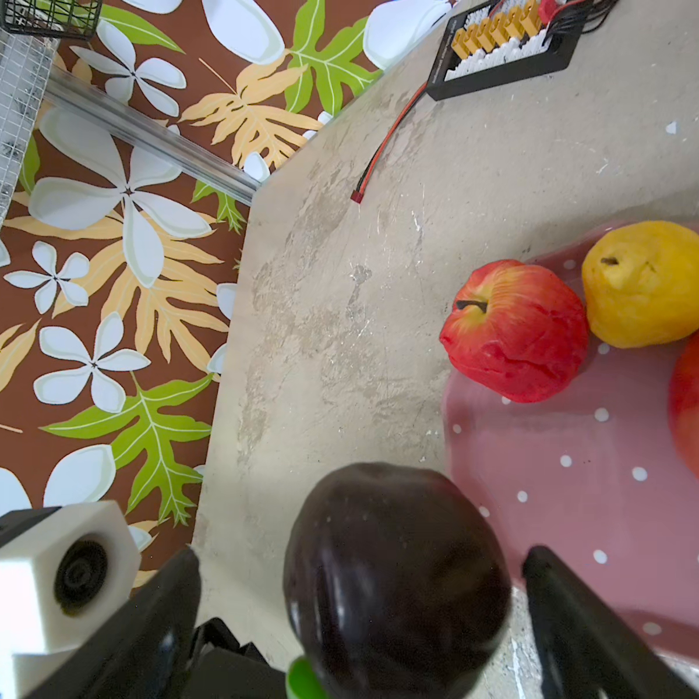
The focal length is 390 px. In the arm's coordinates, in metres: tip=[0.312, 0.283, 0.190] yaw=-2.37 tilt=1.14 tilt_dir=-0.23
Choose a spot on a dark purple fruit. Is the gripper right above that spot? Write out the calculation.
Dark purple fruit: pixel (395, 566)
Spot straight below the gripper: (359, 572)
Error right in the picture ≈ 0.013 m
Error up in the picture ≈ 0.002 m
Picture right, in the arm's axes = (cos(yaw), sin(yaw)) = (cos(-2.37), sin(-2.37)) = (-0.717, -0.697)
Picture up, in the arm's axes = (-sin(yaw), cos(yaw)) = (0.697, -0.717)
Move = error right · picture right + error up · picture up = 0.013 · (-0.717, -0.697) + 0.002 · (0.697, -0.717) = (-0.008, -0.010) m
New position = tip + move = (0.312, 0.283) + (-0.008, -0.010) = (0.304, 0.273) m
Distance to move = √((-0.008)² + (-0.010)²) = 0.013 m
Lined up (within 0.02 m)? 0.013 < 0.02, so yes
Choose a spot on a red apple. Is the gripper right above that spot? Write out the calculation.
Red apple: pixel (516, 326)
Spot straight below the gripper: (359, 572)
Error right in the picture ≈ 0.001 m
Error up in the picture ≈ 0.094 m
Picture right, in the arm's axes = (cos(yaw), sin(yaw)) = (cos(-2.37), sin(-2.37)) = (-0.717, -0.697)
Picture up, in the arm's axes = (-sin(yaw), cos(yaw)) = (0.697, -0.717)
Move = error right · picture right + error up · picture up = 0.001 · (-0.717, -0.697) + 0.094 · (0.697, -0.717) = (0.065, -0.068) m
New position = tip + move = (0.312, 0.283) + (0.065, -0.068) = (0.377, 0.215) m
Distance to move = √(0.065² + (-0.068)²) = 0.094 m
Lined up (within 0.02 m)? 0.094 ≥ 0.02, so no
